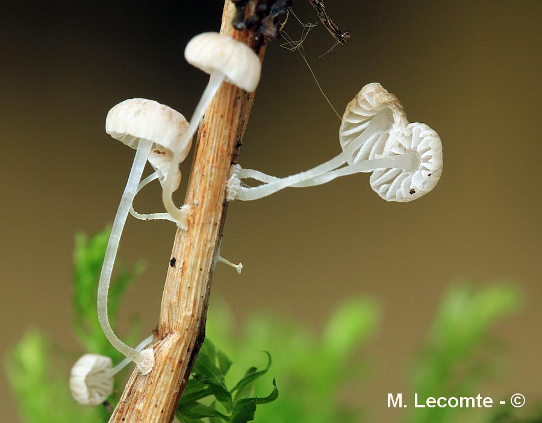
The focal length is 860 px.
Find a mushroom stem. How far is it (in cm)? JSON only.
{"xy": [114, 249], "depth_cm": 7.5}
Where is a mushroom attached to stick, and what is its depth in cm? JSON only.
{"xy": [143, 139], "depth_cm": 7.4}
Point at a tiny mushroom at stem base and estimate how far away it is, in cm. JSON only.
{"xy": [96, 376], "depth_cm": 8.3}
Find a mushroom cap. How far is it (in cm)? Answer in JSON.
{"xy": [147, 125], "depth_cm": 7.1}
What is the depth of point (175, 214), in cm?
7.3
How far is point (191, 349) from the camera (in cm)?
7.6
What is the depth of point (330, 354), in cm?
12.3
